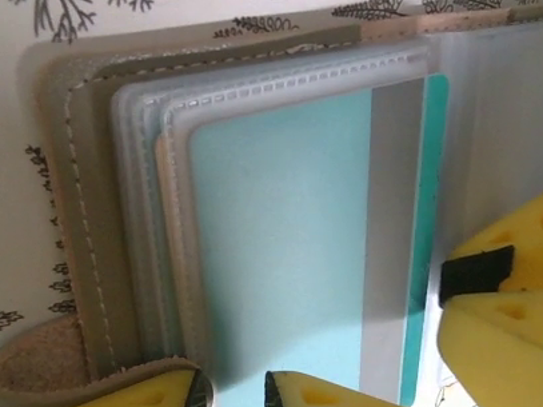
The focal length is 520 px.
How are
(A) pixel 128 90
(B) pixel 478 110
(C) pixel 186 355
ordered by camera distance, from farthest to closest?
(B) pixel 478 110, (C) pixel 186 355, (A) pixel 128 90

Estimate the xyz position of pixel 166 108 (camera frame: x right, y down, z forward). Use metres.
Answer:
(-0.015, -0.013, 0.073)

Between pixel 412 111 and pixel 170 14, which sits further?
pixel 412 111

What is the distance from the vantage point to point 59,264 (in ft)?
0.265

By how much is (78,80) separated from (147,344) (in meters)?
0.045

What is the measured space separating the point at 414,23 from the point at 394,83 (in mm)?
19

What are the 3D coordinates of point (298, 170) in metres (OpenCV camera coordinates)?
(0.005, -0.006, 0.093)

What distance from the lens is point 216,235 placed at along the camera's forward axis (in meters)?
0.086

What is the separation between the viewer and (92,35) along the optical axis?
0.073 m

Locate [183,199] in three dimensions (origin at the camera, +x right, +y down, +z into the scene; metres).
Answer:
(-0.014, -0.001, 0.079)

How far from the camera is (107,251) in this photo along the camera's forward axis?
0.081m

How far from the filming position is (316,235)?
101 mm

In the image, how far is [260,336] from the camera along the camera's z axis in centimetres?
10.1

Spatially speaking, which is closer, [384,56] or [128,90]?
[128,90]

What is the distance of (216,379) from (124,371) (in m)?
0.019

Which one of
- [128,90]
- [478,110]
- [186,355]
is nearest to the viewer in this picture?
[128,90]

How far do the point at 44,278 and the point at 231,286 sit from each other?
0.103 feet

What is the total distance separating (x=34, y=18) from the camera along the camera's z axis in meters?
0.067

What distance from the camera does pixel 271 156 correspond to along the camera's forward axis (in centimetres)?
8.8

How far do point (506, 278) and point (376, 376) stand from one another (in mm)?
38

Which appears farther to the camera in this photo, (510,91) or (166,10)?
(510,91)

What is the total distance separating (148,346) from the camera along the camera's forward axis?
0.088 m

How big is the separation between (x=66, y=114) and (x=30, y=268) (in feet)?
0.082
